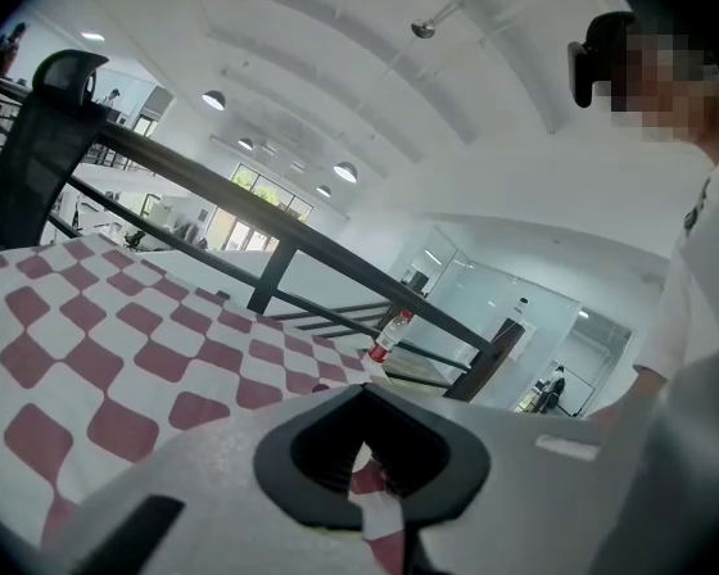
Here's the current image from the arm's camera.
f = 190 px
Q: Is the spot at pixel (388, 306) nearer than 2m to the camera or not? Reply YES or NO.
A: NO
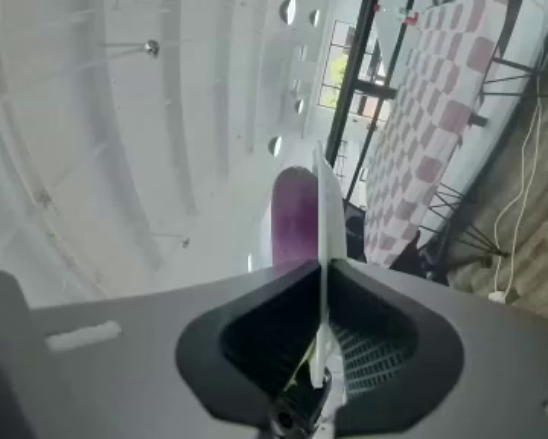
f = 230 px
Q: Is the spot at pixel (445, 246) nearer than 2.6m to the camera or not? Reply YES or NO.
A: YES
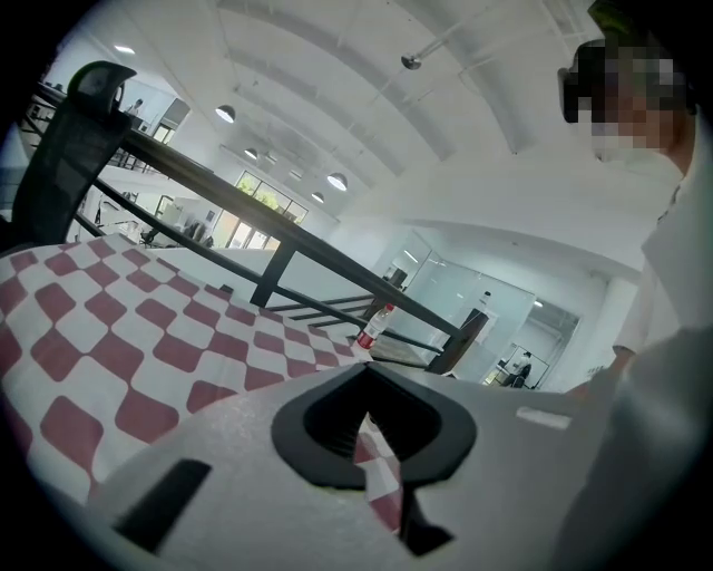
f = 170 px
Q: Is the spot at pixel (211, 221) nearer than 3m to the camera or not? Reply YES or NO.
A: NO
